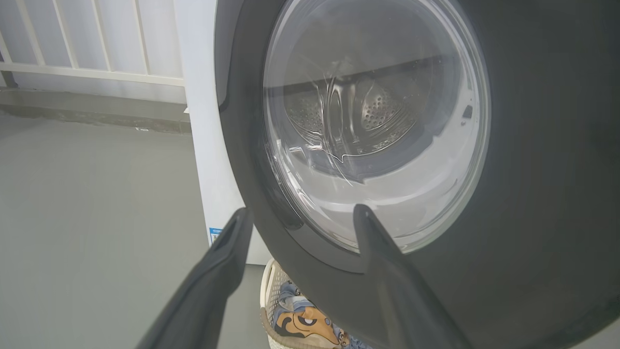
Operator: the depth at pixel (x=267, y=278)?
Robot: 49 cm
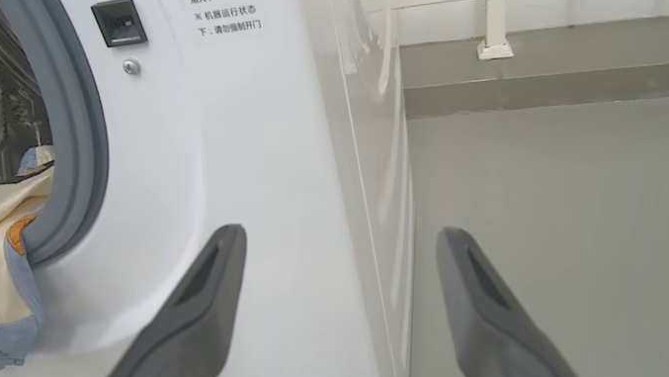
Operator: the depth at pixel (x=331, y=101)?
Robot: 24 cm
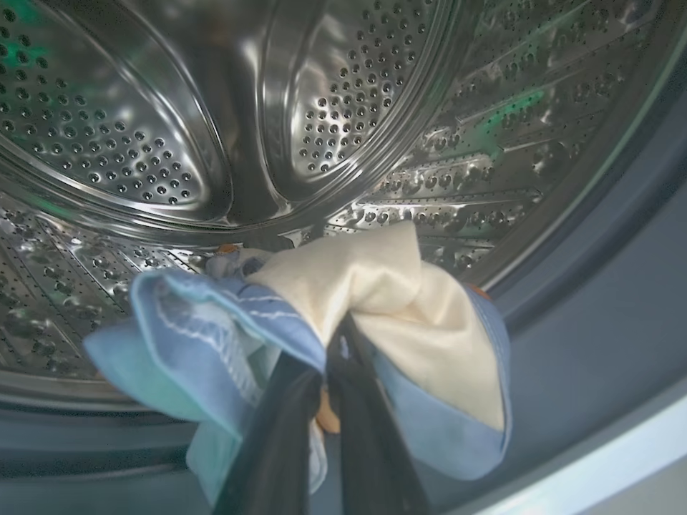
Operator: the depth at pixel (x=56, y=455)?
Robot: 13 cm
